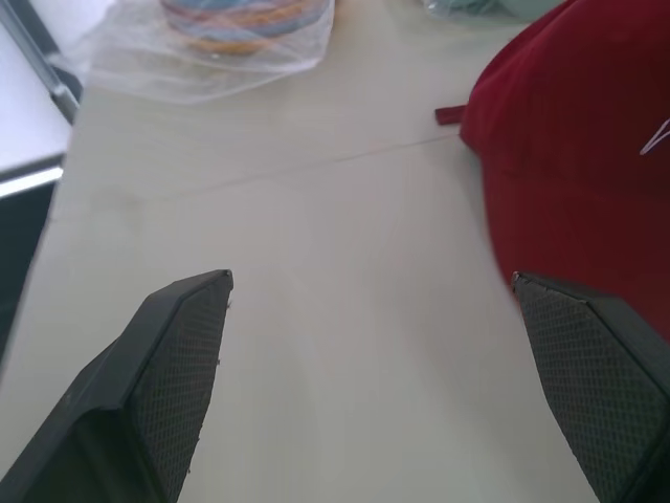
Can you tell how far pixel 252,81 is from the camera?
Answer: Relative to the camera, pixel 252,81 sits at a depth of 401 millimetres.
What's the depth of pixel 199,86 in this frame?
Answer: Relative to the camera, pixel 199,86 sits at a depth of 402 millimetres.
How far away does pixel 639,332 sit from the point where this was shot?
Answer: Along the camera's viewing axis, pixel 639,332 is 67 millimetres out.
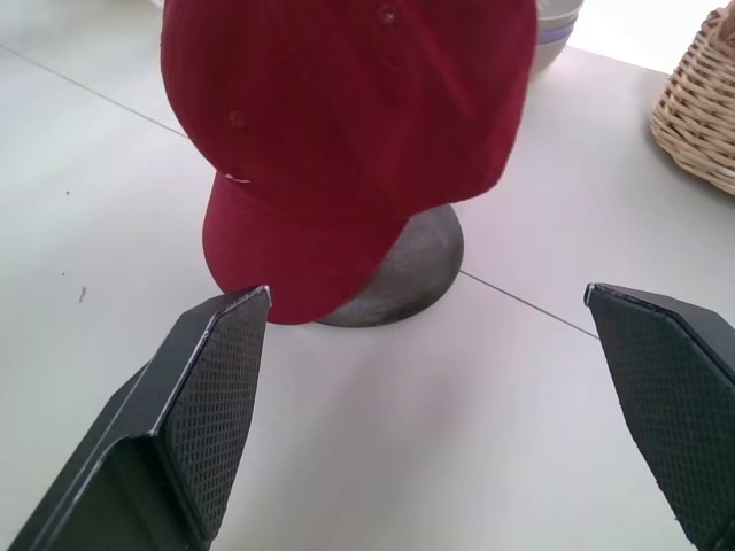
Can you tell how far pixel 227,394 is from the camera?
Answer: Relative to the camera, pixel 227,394 sits at a depth of 75 millimetres.
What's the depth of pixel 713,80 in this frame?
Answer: Relative to the camera, pixel 713,80 sits at a depth of 360 millimetres.
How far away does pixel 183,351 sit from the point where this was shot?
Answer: Along the camera's viewing axis, pixel 183,351 is 67 millimetres out.
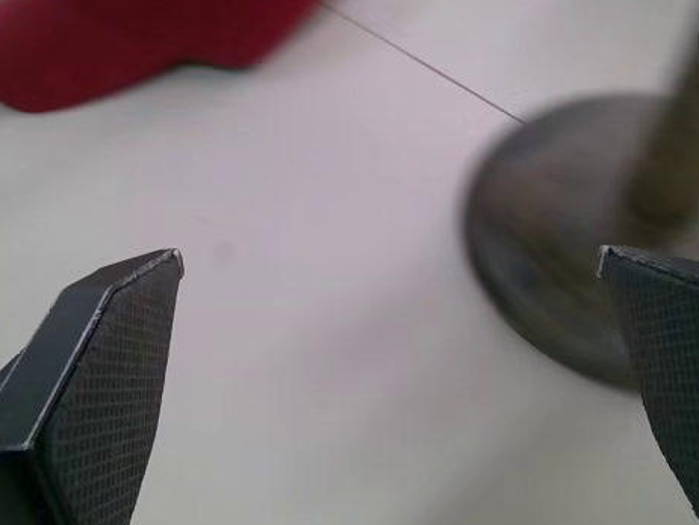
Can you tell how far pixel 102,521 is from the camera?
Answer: Relative to the camera, pixel 102,521 sits at a depth of 67 millimetres.
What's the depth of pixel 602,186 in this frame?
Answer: Relative to the camera, pixel 602,186 sits at a depth of 272 millimetres.
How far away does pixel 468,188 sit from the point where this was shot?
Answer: Along the camera's viewing axis, pixel 468,188 is 286 millimetres out.
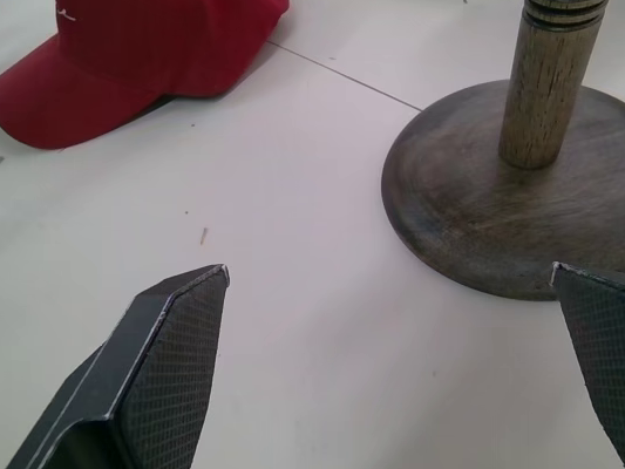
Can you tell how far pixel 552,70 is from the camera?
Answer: Relative to the camera, pixel 552,70 sits at a depth of 198 millimetres.
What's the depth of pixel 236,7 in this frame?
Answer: Relative to the camera, pixel 236,7 sits at a depth of 359 millimetres.
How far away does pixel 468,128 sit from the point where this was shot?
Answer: Along the camera's viewing axis, pixel 468,128 is 269 millimetres out.
